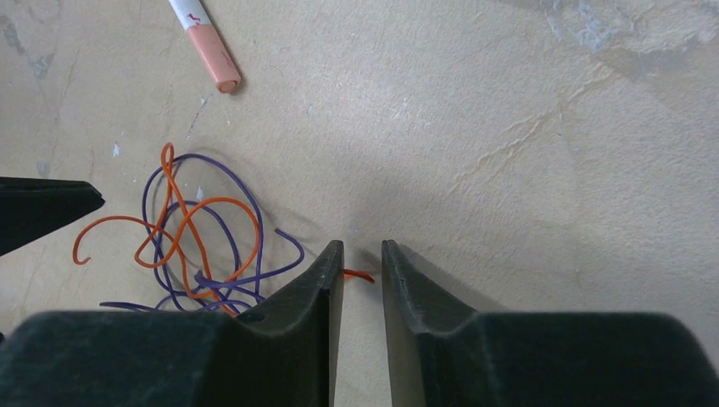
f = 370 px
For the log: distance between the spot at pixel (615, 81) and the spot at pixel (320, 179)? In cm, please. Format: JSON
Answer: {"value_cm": 11.2}
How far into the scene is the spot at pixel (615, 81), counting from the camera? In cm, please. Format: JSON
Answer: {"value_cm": 11.3}
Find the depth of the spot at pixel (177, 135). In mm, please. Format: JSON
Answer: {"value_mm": 195}
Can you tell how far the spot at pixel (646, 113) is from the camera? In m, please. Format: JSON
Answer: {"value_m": 0.111}
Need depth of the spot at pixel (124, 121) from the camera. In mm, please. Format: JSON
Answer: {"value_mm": 212}
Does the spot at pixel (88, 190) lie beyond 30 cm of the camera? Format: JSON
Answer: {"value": false}
